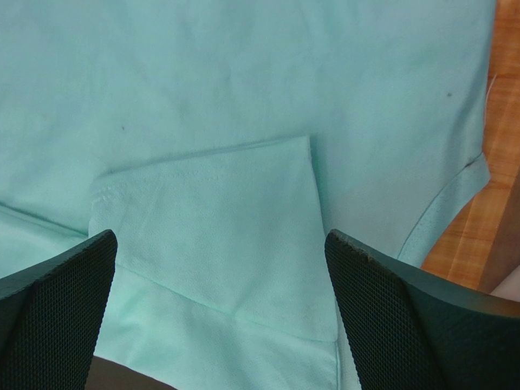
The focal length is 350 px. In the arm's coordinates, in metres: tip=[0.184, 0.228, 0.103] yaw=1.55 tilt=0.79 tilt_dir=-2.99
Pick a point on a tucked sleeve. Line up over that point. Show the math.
Tucked sleeve: at (240, 203)
Spot straight below the gripper: (248, 204)
Error right in the picture ≈ -0.005 m
Error up in the picture ≈ 0.001 m
Picture right, in the arm's axes = (cos(yaw), sin(yaw)) = (cos(1.55), sin(1.55)) = (0.021, 1.000)
Picture up, in the arm's axes = (-sin(yaw), cos(yaw)) = (-1.000, 0.021)
Move = error right × picture right + error up × picture up = -0.005 × (0.021, 1.000) + 0.001 × (-1.000, 0.021) = (-0.001, -0.005) m
Target = tip + move = (0.184, 0.228) + (-0.001, -0.005) = (0.183, 0.223) m
Distance to move = √((-0.001)² + (-0.005)²) = 0.005 m
Lined up to begin with (within 0.02 m)? 0.005 < 0.02, so yes
